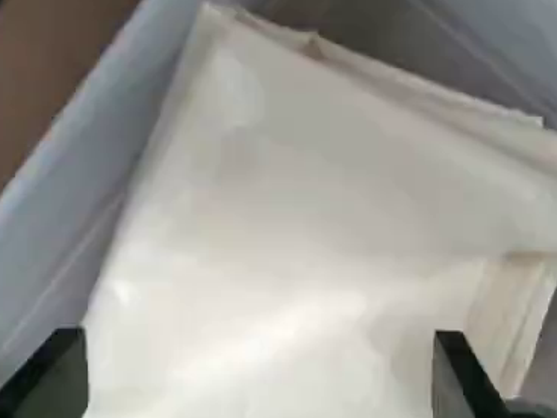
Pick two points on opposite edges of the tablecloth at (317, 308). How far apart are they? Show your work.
Real size: about 17.0 cm
Opposite edges: (116, 233), (520, 384)
Size in pixels = sqrt((520 - 116)^2 + (384 - 233)^2) = 431 px
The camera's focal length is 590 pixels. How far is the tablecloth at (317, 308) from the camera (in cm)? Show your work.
Distance = focal length * real size / size in pixels = 590 * 17.0 / 431 = 23.3 cm
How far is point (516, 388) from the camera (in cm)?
22.2
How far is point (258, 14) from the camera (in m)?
0.29
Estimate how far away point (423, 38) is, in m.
0.28
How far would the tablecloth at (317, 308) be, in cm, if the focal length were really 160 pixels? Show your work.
Distance = focal length * real size / size in pixels = 160 * 17.0 / 431 = 6.3 cm
